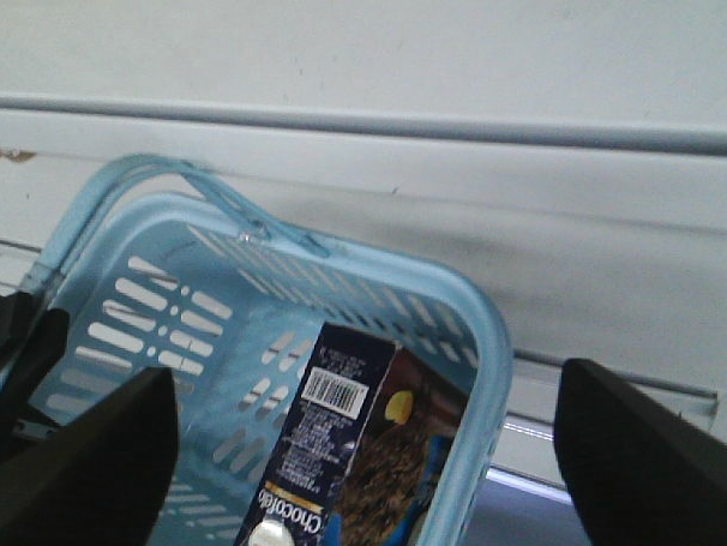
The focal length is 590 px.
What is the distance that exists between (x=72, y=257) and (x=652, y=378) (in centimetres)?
38.6

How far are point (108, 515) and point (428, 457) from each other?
24.7 centimetres

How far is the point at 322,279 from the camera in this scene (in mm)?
349

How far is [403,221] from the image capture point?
556mm

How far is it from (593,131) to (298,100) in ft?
0.370

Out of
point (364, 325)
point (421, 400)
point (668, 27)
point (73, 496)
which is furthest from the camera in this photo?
point (364, 325)

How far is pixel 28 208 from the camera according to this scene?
0.683 metres

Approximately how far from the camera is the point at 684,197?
20.1 cm

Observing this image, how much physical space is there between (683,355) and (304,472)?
0.309 metres

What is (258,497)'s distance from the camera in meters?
0.267

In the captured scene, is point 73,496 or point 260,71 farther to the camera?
point 260,71

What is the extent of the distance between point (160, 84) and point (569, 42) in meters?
0.175

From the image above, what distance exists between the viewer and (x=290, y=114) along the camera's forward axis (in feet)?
0.789

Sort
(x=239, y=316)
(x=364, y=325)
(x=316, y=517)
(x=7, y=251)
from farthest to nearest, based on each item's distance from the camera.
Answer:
(x=7, y=251)
(x=239, y=316)
(x=364, y=325)
(x=316, y=517)

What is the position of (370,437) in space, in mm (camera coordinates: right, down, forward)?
(3, 72, 262)

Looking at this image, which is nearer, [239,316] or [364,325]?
[364,325]

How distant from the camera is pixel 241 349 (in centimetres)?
49.7

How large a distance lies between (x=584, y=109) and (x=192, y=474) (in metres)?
0.396

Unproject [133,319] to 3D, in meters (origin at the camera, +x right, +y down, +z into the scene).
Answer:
(-0.158, 0.032, 0.410)

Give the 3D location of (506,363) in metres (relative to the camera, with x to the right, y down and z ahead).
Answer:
(0.061, 0.038, 0.253)

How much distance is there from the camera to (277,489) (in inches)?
10.23

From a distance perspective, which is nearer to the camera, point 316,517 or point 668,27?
point 668,27

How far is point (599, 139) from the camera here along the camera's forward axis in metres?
0.199
